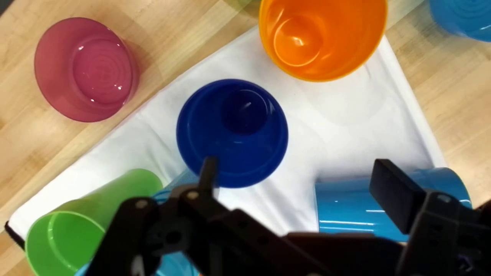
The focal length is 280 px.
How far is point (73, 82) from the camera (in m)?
0.376
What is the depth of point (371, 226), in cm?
30.8
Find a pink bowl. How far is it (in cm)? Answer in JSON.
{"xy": [86, 69], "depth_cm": 37.4}
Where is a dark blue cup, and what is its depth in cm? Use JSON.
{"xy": [234, 153], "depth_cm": 26.9}
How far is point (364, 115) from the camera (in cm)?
36.0
